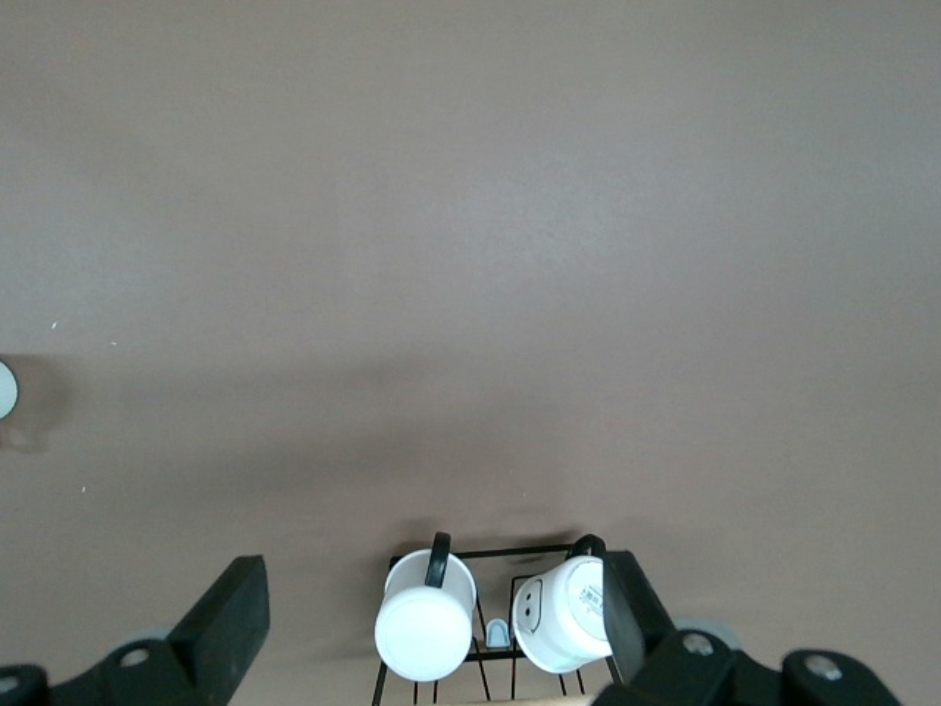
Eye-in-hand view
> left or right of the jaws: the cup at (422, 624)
From what I can see, left.
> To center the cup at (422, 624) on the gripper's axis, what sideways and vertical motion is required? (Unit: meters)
Move 0.032 meters to the left and 0.216 meters down.
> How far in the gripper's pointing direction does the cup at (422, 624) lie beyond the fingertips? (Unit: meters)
Still 0.314 meters.
